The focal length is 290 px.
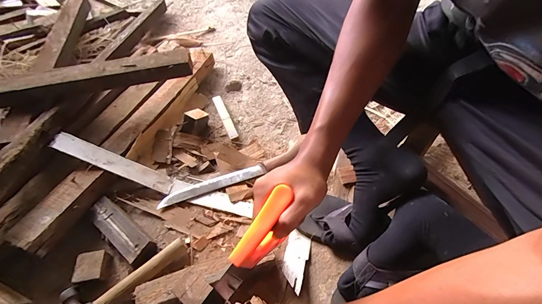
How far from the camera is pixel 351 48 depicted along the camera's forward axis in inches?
14.09

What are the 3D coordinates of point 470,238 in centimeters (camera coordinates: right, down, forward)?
(27.3, 11.8, 39.4)

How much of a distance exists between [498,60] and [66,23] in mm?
1082

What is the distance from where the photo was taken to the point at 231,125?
2.515 feet

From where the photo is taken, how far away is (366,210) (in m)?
0.517

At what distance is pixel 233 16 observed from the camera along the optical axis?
44.17 inches

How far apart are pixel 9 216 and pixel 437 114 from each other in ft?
2.444

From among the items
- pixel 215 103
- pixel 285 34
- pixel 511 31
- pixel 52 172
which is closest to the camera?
pixel 511 31

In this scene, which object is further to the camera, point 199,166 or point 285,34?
point 199,166

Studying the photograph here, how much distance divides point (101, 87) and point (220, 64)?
390mm

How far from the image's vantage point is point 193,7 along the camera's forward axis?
1202 mm

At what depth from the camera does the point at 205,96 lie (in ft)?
2.778

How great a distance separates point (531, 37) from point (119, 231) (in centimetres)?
63.2

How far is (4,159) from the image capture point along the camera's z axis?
0.530m

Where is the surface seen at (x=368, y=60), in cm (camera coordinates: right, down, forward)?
(11.9, -11.3, 35.4)

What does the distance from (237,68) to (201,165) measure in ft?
1.304

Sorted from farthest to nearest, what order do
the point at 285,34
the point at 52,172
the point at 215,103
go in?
the point at 215,103 > the point at 52,172 > the point at 285,34

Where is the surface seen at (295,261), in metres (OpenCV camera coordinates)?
(0.044, 0.200, 0.526)

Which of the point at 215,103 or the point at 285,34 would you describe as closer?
the point at 285,34

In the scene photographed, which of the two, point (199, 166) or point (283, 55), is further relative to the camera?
point (199, 166)

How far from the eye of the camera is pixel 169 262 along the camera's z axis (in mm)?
518

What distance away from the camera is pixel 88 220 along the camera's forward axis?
1.934 feet

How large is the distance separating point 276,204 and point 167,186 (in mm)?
385
